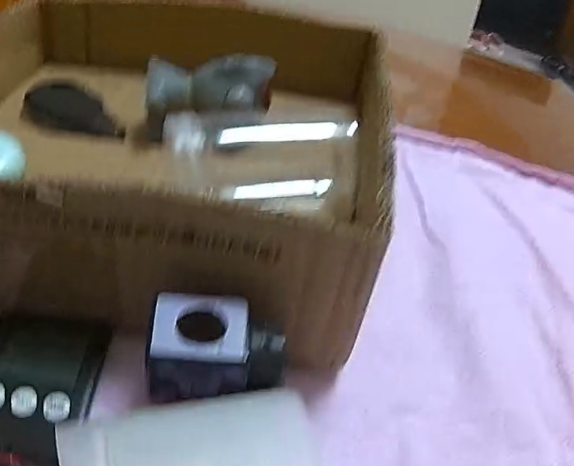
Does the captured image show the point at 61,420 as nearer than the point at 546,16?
Yes

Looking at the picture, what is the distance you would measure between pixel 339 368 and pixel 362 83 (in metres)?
0.23

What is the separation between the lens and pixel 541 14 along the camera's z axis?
3.62 metres

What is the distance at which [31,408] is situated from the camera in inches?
7.98

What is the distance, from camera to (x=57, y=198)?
0.20 metres

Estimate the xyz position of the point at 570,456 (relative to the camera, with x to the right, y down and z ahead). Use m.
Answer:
(0.133, 0.094, 0.233)

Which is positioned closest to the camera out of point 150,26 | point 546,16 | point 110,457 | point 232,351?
point 110,457

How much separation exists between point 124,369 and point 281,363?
0.239ft

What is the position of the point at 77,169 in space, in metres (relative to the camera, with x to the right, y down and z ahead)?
(-0.114, -0.038, 0.311)

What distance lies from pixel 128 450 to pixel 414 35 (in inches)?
23.09

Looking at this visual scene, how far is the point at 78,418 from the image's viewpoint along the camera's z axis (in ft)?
0.67

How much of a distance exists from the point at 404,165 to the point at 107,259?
0.780 feet

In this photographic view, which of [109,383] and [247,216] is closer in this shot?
[247,216]

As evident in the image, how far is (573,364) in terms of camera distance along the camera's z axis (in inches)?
10.88

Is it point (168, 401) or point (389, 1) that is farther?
point (389, 1)

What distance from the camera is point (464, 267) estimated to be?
0.32m

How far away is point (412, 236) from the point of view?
0.34 m

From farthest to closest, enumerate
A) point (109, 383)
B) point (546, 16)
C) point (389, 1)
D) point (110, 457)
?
point (546, 16) → point (389, 1) → point (109, 383) → point (110, 457)

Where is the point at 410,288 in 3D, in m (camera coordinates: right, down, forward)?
(0.064, 0.027, 0.300)

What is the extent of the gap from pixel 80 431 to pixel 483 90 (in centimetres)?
50.3

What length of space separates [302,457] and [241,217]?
82 mm

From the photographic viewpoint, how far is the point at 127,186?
197 millimetres

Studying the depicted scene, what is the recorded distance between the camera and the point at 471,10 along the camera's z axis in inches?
77.76
